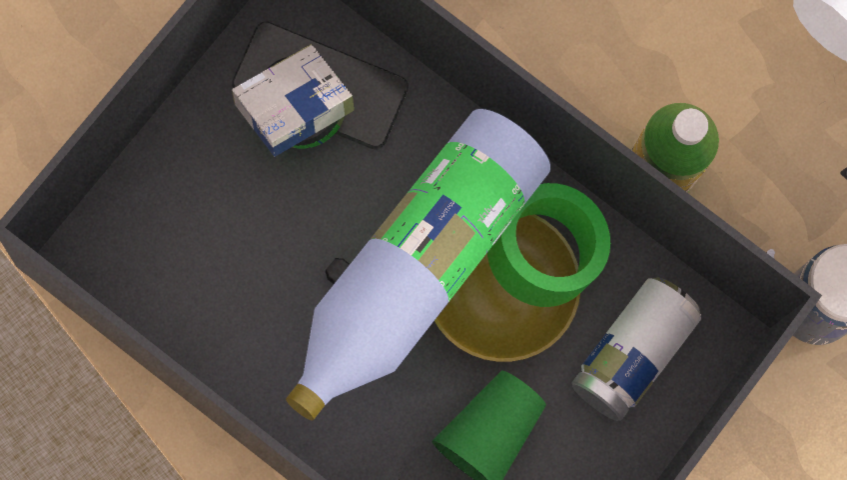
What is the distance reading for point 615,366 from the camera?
2.030m

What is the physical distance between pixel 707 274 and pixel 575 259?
0.130 m

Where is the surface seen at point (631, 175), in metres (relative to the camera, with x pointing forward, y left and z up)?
(1.997, -0.186, 0.058)

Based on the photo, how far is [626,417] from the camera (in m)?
2.084

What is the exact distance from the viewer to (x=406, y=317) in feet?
6.246

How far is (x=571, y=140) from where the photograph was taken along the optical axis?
79.90 inches

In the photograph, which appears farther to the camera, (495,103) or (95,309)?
(495,103)

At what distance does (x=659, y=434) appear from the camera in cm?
208.2

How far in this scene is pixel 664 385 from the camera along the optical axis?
2092 mm

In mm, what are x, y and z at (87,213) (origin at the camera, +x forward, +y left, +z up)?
(2093, 315, 25)

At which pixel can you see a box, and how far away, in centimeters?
(293, 100), 202.8 centimeters

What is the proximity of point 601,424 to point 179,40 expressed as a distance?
52.7cm

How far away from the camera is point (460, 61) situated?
2.054 metres

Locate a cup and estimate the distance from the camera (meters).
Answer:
(491,428), 2.000 meters

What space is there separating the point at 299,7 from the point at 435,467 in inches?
18.14

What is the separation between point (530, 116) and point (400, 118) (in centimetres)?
14.4

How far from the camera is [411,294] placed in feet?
6.252

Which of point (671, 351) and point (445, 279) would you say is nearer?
point (445, 279)
